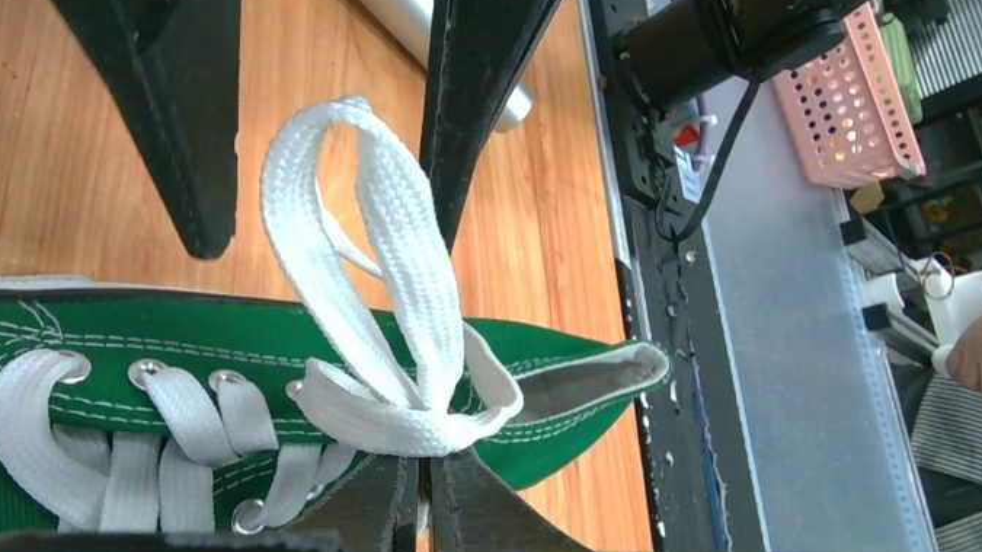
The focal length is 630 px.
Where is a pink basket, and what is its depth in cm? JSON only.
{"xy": [843, 105], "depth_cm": 68.7}
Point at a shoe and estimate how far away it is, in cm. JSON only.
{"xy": [58, 404], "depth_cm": 12.2}
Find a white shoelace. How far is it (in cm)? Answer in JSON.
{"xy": [127, 484], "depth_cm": 12.5}
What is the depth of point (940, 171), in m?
3.683
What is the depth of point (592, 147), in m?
0.394
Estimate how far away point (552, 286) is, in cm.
32.5
